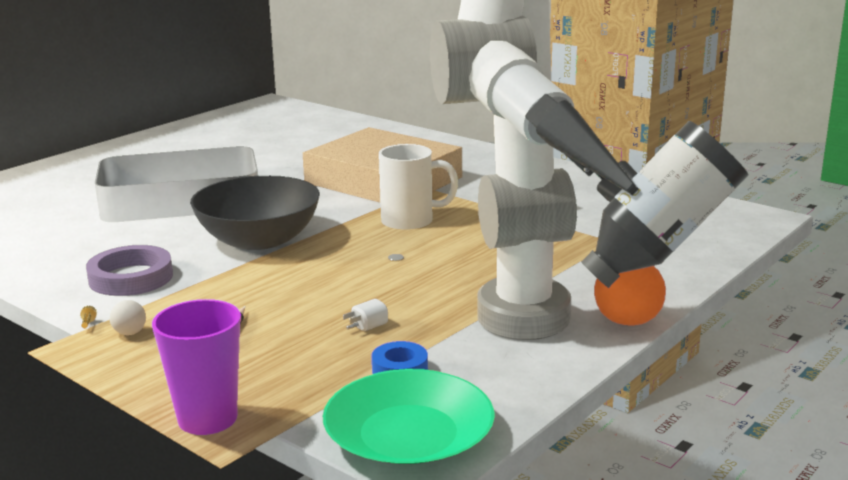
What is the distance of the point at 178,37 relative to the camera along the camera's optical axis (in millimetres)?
1928

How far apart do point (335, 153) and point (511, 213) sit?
1.852ft

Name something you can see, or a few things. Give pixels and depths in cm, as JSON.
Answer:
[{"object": "bottle", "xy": [664, 204], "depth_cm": 78.6}, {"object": "bin", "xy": [164, 170], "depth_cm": 163.3}]

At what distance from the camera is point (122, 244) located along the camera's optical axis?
4.682 feet

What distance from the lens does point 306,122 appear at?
6.387 feet

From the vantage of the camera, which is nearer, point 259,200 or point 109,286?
point 109,286

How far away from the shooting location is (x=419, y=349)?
110.4 cm

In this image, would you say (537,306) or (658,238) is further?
(537,306)

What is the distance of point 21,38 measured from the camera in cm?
168.9

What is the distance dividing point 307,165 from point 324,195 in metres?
0.07

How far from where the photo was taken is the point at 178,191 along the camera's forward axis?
150.4 centimetres

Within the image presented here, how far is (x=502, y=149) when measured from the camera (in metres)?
1.12

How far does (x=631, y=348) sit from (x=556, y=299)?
0.323 feet

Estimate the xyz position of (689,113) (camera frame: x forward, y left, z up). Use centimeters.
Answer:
(259.4, -65.7, 31.3)

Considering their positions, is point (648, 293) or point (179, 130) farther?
point (179, 130)

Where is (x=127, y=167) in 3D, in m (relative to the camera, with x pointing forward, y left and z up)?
(1.618, 0.458, 0.112)

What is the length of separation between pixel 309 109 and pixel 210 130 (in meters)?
0.21

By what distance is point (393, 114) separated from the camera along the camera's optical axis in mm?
4881
